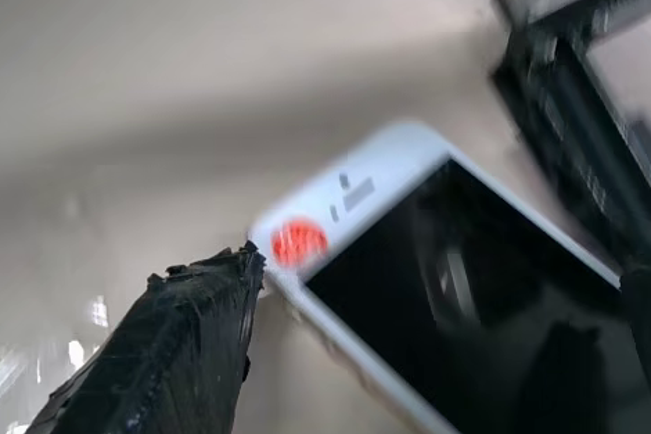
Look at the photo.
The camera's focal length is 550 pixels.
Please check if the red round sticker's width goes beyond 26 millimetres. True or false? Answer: False
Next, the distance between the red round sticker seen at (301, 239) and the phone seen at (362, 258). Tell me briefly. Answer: Just about 14 millimetres.
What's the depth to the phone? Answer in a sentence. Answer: I'd estimate 120 millimetres.
